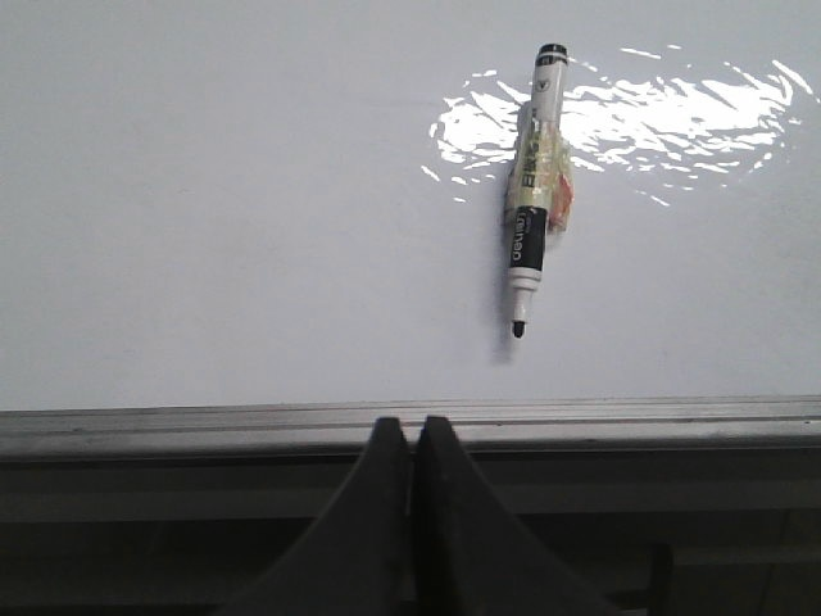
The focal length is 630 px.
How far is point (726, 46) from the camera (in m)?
0.324
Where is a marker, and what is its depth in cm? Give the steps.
Position in the image: (534, 179)
Edge pixels: (513, 299), (557, 44)
Size in the image = √((557 − 513)² + (299 − 44)²) = 259 px
True size ≈ 11.8 cm
Distance = focal length × true size ÷ size in the image = 630 × 11.8 ÷ 259 = 28.7 cm
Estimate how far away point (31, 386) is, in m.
0.282
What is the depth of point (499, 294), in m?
0.291
